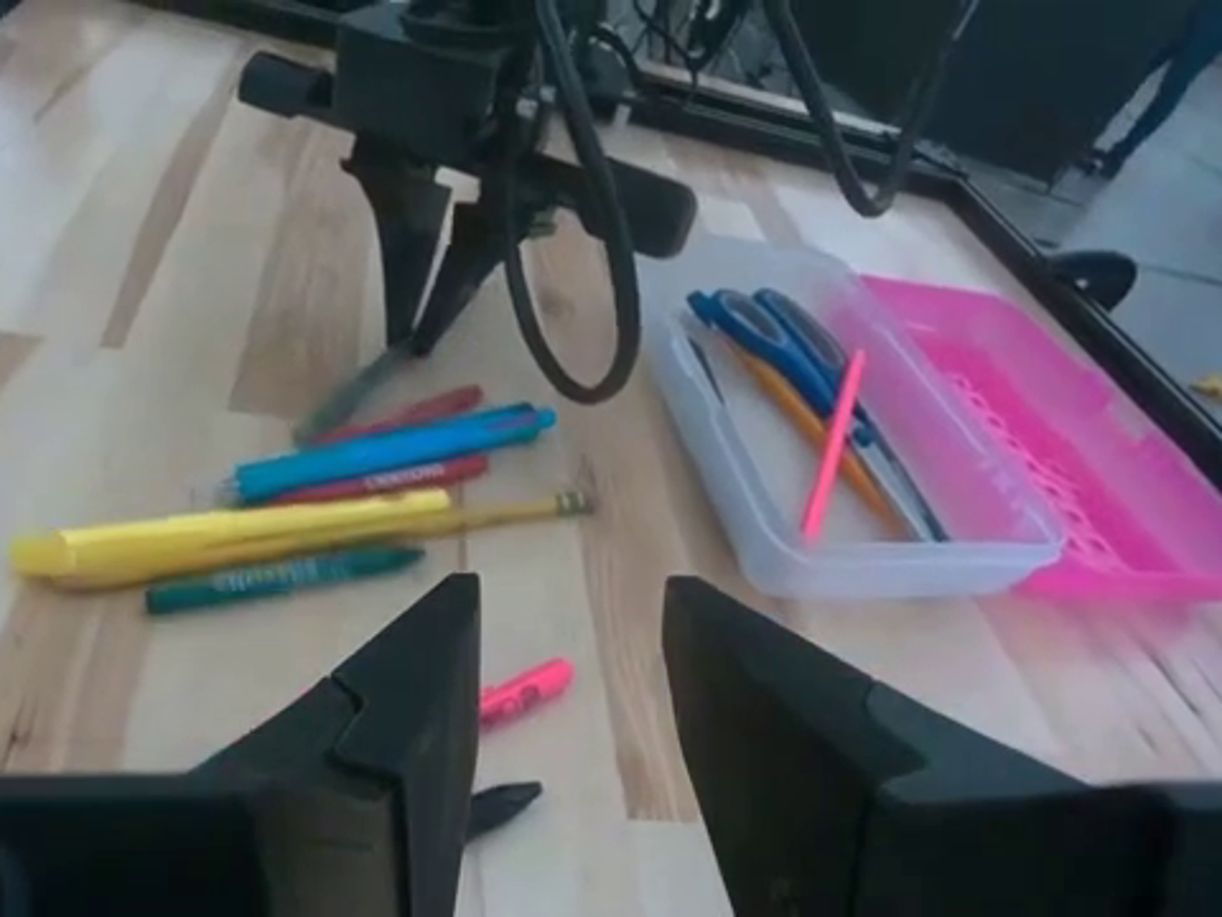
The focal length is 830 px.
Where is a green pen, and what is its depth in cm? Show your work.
Pixel: (258, 582)
Endpoints: (145, 602), (418, 550)
Apparent size = sqrt((418 - 145)**2 + (602 - 550)**2) = 278 px
Real size ~ 8.6 cm
Depth = focal length * real size / apparent size = 830 * 8.6 / 278 = 25.7 cm
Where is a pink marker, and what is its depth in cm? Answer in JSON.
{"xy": [540, 683], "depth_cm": 25.1}
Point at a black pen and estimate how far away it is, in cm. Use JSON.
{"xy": [502, 801], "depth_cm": 22.3}
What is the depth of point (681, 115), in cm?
65.4
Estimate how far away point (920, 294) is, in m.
0.48
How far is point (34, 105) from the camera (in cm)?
43.4
